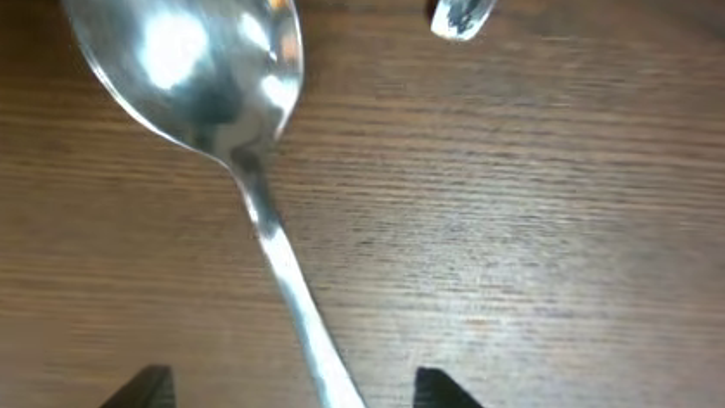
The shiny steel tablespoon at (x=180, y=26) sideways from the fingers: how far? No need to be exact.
2 cm to the left.
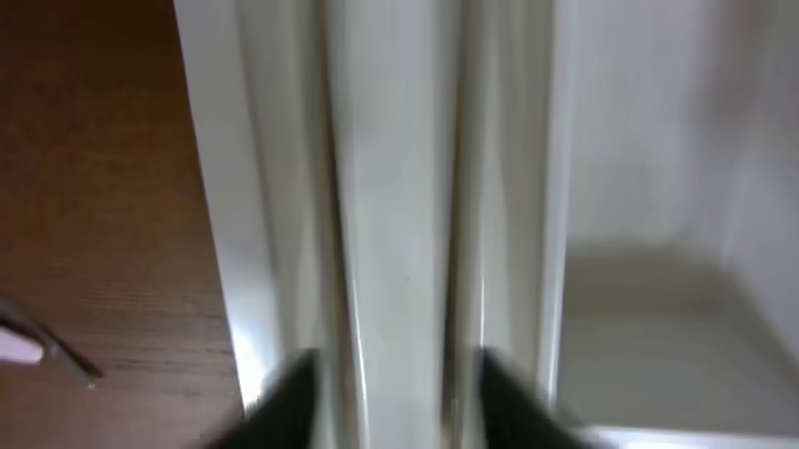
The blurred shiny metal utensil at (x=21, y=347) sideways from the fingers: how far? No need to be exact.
19 cm to the left.
